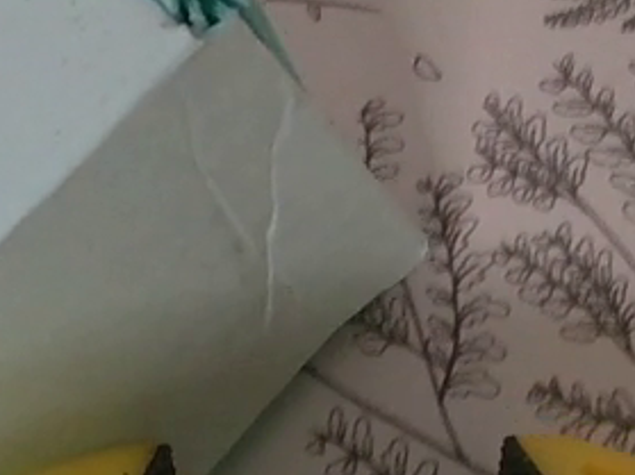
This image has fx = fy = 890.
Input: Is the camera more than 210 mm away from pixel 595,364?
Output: no
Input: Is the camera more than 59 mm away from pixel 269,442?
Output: yes
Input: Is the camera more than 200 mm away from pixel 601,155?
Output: no
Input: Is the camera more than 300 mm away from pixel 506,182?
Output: no
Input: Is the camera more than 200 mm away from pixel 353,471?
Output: no
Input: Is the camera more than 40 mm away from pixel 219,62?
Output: yes
